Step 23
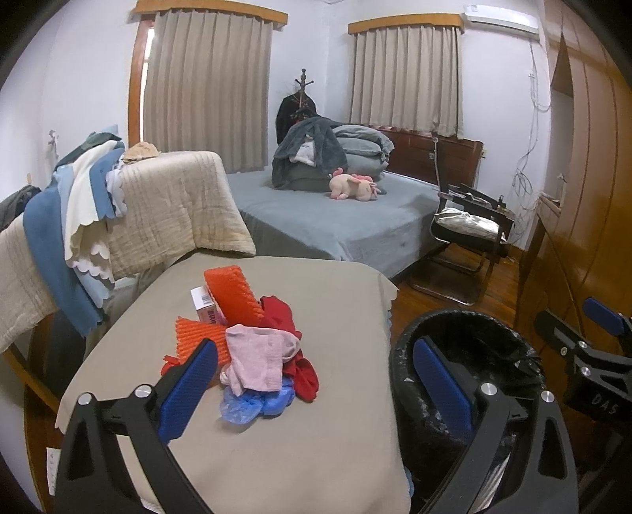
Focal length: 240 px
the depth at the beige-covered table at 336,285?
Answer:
approx. 56.8 centimeters
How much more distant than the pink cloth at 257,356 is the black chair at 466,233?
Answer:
approx. 81.0 centimeters
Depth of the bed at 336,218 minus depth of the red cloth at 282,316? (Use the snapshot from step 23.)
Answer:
approx. 70.4 centimeters
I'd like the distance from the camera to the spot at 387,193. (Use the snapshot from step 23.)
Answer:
approx. 161.6 centimeters
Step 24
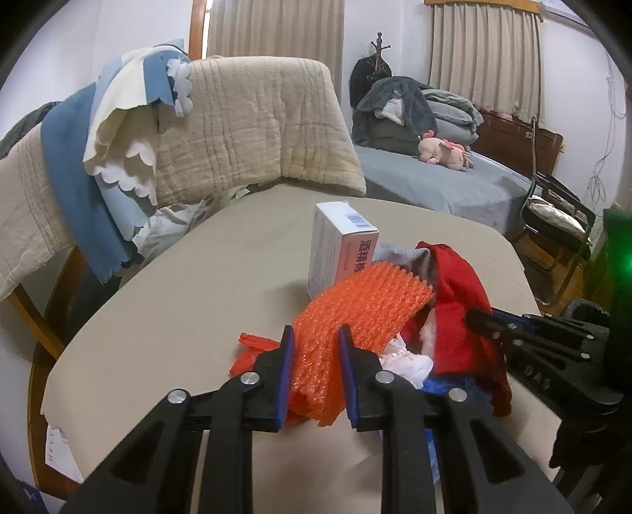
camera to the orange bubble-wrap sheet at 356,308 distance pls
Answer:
approx. 14.3 centimeters
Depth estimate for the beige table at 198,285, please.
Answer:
approx. 26.8 centimeters
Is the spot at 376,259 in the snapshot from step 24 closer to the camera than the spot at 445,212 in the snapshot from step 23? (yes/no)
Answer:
yes
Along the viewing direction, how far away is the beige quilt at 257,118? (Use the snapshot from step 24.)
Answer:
approx. 37.8 centimeters
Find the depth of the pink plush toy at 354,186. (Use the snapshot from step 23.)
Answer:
approx. 137.5 centimeters
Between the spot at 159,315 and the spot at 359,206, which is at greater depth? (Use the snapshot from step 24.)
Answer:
the spot at 359,206
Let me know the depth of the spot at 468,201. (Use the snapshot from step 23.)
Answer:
approx. 101.6 centimeters
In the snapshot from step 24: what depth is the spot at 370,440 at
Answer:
approx. 14.4 centimeters
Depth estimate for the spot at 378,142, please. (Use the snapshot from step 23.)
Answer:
approx. 144.7 centimeters
